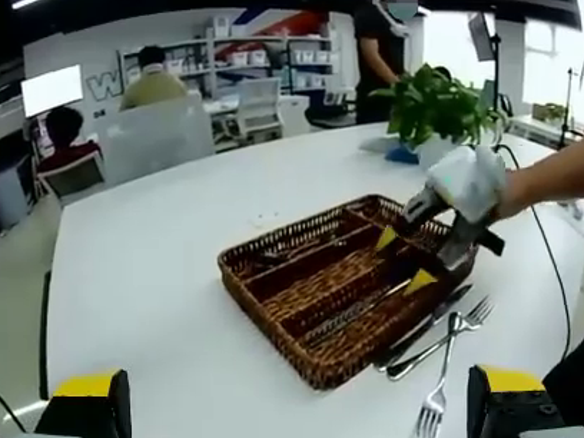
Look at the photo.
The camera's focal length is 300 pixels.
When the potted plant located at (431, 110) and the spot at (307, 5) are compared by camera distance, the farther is the spot at (307, 5).
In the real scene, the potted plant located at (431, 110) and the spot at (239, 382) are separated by 791 millimeters, point to point.
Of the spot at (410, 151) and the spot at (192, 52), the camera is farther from the spot at (192, 52).
